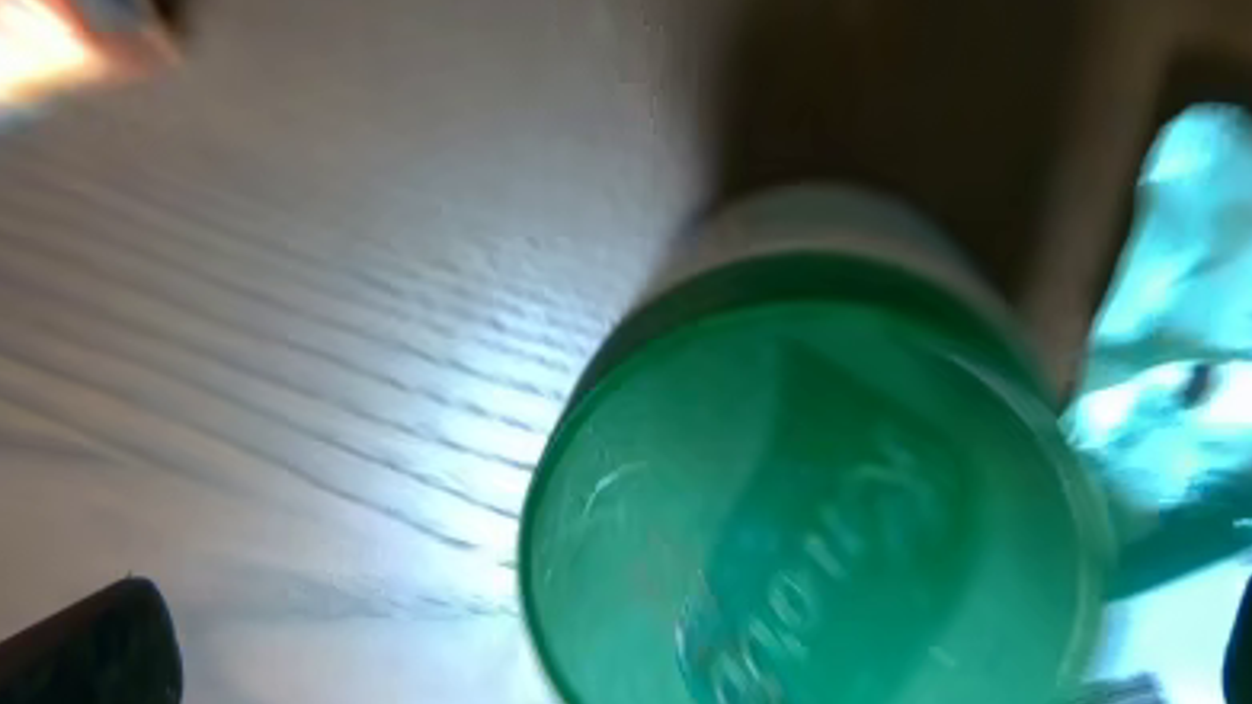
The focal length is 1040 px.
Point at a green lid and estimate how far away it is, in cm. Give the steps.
Position in the image: (814, 536)
Opposite edges: (559, 685), (1051, 417)
Size in the image = sqrt((1051 - 559)^2 + (685 - 417)^2) = 560 px
Actual size ≈ 6.1 cm
Distance = focal length * actual size / size in the image = 1040 * 6.1 / 560 = 11.3 cm
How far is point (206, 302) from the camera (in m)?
0.206
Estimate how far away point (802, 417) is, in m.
0.109
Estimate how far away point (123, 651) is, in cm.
8.6
